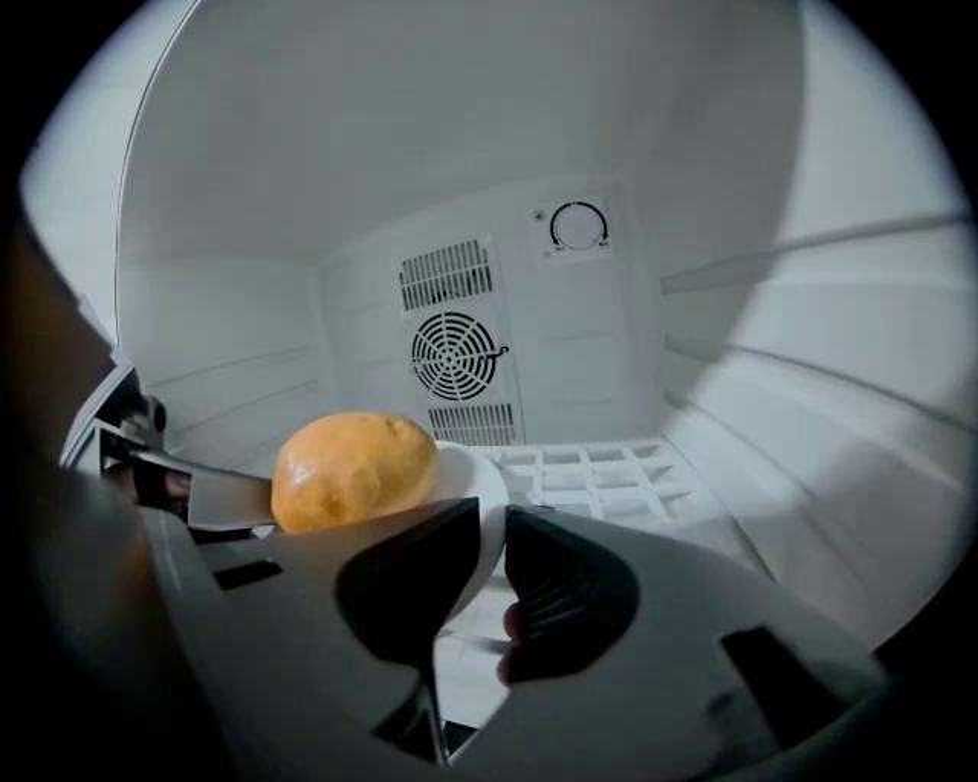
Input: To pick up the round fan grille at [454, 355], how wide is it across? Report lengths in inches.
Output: 3.2 in
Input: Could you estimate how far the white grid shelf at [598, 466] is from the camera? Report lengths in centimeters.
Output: 15.3 cm
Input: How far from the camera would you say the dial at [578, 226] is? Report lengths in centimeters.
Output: 15.4 cm
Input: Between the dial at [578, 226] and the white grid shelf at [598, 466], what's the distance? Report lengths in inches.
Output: 7.3 in
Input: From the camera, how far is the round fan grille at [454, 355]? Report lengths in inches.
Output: 7.6 in
